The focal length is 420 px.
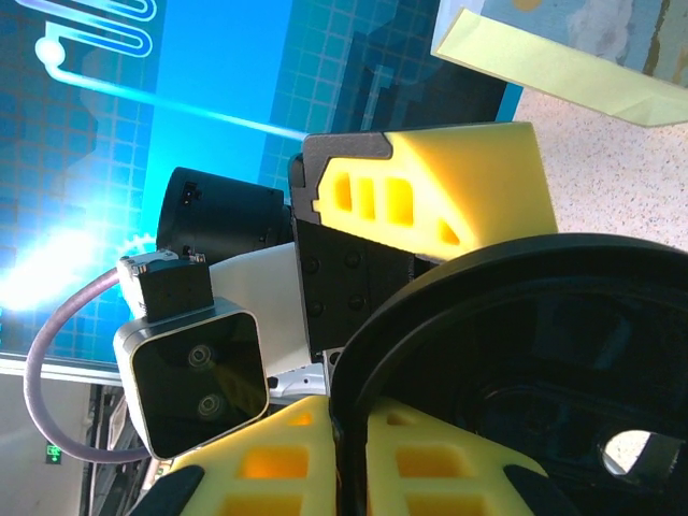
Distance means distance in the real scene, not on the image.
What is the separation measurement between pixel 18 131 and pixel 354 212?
81.0 cm

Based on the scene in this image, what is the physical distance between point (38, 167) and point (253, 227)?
0.698 m

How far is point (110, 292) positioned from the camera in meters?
0.778

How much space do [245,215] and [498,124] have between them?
148 mm

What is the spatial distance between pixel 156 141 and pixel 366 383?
75.9 cm

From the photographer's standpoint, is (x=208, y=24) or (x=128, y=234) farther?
(x=128, y=234)

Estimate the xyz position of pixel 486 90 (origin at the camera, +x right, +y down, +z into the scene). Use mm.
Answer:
(264, -322, 785)

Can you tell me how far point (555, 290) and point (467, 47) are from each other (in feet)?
1.238

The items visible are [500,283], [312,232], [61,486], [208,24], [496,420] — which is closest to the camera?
[500,283]

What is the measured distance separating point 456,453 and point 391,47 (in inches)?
30.85

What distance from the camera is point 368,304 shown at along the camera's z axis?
154 millimetres

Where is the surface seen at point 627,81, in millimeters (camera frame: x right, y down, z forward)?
(243, -156, 359)

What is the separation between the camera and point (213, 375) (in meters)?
0.136

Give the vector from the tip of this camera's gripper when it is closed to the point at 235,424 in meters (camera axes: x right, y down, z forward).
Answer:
(-0.039, 0.021, 0.051)

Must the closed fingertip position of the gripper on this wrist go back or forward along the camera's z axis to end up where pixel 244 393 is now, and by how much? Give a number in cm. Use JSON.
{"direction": "forward", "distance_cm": 5.1}

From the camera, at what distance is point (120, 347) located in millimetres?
127

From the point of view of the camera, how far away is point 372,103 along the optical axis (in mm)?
759

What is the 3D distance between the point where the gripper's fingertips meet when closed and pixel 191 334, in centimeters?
6.3

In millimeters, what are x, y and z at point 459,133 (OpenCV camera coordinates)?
(24, -27, 87)

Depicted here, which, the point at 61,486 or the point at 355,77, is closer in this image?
the point at 355,77

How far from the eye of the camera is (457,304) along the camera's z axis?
6.9cm

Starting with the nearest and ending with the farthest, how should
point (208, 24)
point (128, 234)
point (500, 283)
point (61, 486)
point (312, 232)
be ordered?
point (500, 283) < point (312, 232) < point (208, 24) < point (128, 234) < point (61, 486)

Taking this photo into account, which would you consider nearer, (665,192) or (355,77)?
(665,192)

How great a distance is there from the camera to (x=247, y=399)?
5.72 inches

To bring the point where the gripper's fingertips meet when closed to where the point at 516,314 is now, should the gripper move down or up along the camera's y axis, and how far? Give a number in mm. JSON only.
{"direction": "up", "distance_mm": 24}

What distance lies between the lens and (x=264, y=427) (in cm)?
7.5

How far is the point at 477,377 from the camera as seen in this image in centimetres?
8.7
